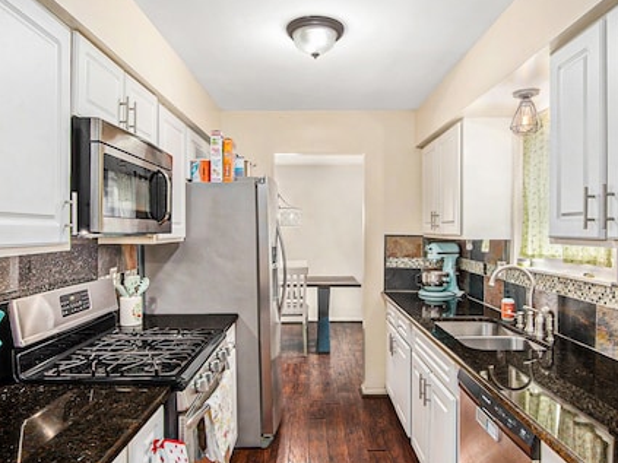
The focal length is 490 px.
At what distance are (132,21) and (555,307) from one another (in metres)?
2.40

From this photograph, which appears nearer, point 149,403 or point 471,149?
point 149,403

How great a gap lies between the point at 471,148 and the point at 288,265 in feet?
11.5

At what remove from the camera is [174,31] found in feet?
8.29

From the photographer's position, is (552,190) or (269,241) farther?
(269,241)

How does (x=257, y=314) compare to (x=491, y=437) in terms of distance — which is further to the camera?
(x=257, y=314)

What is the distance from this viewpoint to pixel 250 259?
3075 mm

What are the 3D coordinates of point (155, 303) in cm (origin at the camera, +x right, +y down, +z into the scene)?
(-96, 45, 310)

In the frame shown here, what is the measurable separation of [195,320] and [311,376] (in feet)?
6.74

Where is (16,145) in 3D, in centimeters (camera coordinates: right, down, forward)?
(-79, -23, 136)

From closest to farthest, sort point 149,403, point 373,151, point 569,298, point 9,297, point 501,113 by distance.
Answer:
1. point 149,403
2. point 9,297
3. point 569,298
4. point 501,113
5. point 373,151

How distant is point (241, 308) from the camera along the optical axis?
309cm

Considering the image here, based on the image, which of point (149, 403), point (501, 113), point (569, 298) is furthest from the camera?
point (501, 113)

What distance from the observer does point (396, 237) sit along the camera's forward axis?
13.2 ft

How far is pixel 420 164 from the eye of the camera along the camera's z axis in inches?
160

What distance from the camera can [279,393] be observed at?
11.1ft

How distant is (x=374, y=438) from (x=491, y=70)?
2.38m

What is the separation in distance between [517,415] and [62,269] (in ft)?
6.36

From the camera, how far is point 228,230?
309 cm

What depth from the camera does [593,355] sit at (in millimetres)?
1996

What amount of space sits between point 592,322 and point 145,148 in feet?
6.84

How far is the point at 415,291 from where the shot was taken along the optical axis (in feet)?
13.1

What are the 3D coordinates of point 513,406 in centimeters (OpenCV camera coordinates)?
(62, 53, 146)
